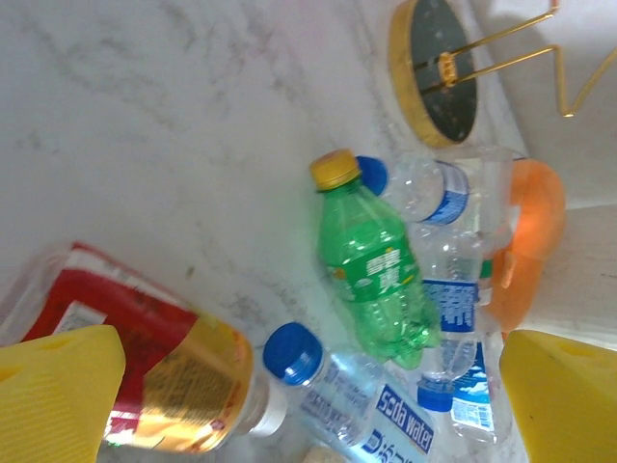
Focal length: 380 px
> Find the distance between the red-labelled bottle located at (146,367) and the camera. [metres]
Roughly 0.130 metres
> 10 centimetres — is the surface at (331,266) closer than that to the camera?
No
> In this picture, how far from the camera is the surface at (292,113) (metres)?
Roughly 0.262 metres
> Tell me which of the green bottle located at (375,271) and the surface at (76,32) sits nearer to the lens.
The surface at (76,32)
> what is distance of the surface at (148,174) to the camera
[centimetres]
Roughly 19.2 centimetres
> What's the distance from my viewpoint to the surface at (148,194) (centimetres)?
Roughly 19.1 centimetres
